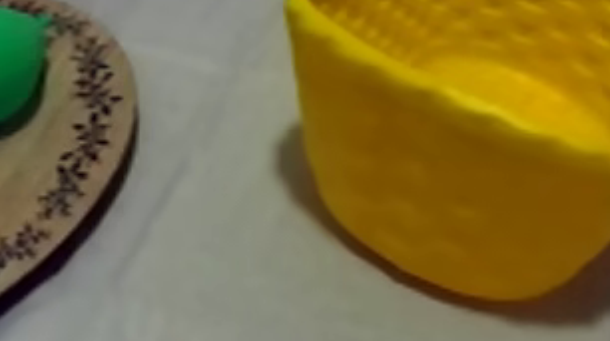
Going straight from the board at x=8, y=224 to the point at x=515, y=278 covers 8.8 inches.
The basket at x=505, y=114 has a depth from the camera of 10.2 inches.
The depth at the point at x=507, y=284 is 12.7 inches.
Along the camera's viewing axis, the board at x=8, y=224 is 13.1 inches out.
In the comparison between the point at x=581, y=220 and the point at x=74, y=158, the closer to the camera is the point at x=581, y=220.
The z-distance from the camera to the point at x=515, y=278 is 12.5 inches.
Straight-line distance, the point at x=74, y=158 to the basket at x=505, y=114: 8.2 inches.
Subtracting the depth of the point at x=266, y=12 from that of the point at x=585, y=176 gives -9.5 inches.
